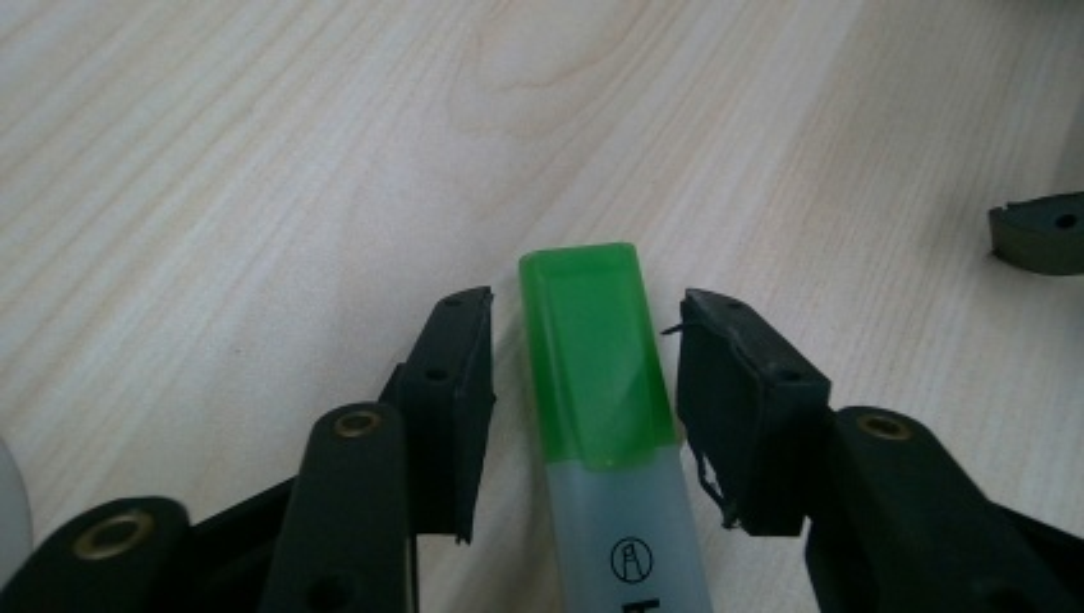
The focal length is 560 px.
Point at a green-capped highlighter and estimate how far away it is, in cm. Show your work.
Pixel: (619, 499)
Edge pixels: (542, 443), (671, 425)
Apparent span = √((671 - 542)² + (443 - 425)²) = 130 px
Actual span ≈ 2.3 cm
Distance from the camera = focal length × actual span / apparent span = 560 × 2.3 / 130 = 9.9 cm
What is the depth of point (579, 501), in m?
0.09
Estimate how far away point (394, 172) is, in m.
0.12
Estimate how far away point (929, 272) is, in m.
0.13
